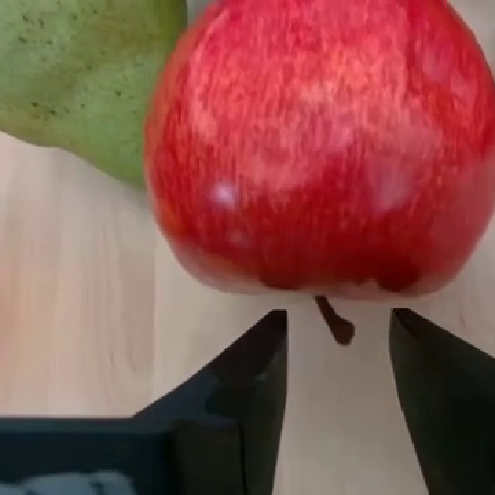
To crop this photo so the glossy red toy apple seen at (325, 145) stays in but the speckled green pear seen at (59, 76) is cut off, which side should I trim from, left or right?
A) left B) right
Answer:
A
If the image is turned a quarter turn counterclockwise, does the glossy red toy apple seen at (325, 145) end up lower or higher than the speckled green pear seen at (59, 76)?
A) higher B) lower
Answer:
A
